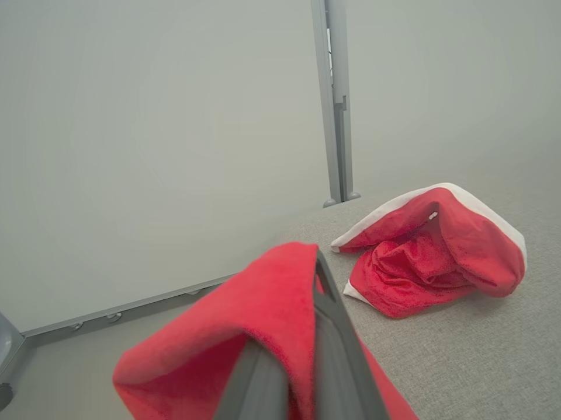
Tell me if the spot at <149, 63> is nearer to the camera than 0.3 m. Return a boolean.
False

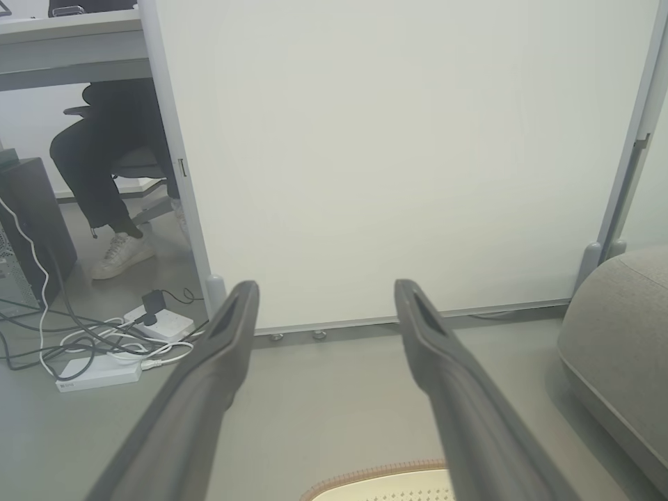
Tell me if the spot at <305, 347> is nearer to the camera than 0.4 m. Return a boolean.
False

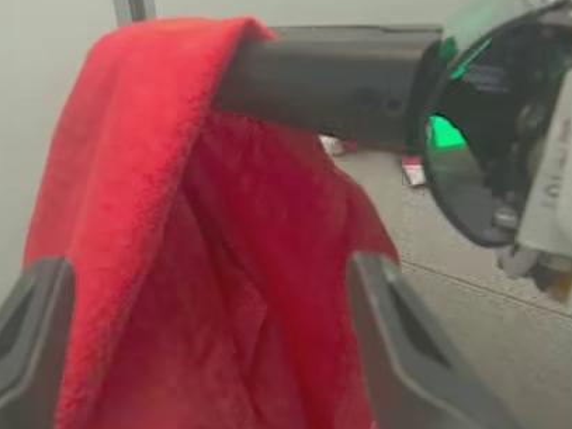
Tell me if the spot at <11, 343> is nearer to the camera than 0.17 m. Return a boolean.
True

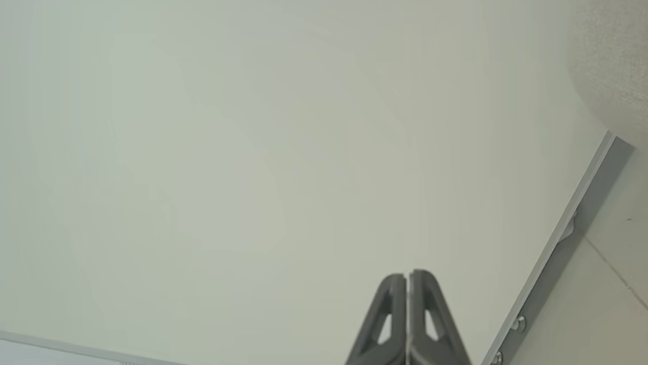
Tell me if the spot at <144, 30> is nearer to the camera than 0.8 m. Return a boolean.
True

